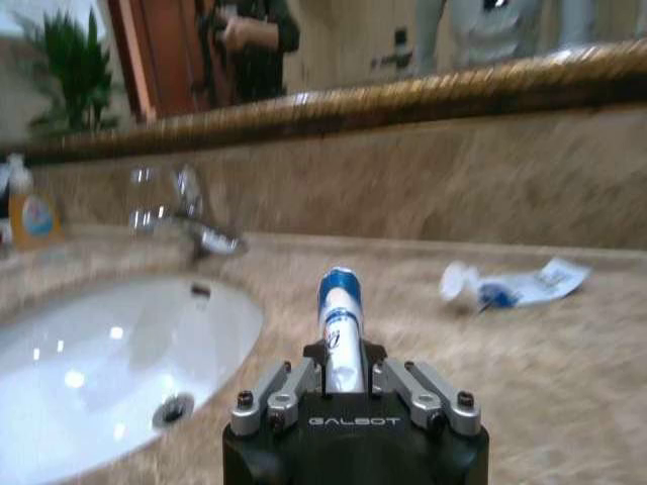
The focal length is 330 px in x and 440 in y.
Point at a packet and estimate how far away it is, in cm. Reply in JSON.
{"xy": [516, 282], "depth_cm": 36.5}
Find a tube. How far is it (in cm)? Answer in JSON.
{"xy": [340, 323], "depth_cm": 21.7}
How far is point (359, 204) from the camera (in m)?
0.519
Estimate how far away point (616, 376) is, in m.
0.245
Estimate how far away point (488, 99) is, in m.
0.406
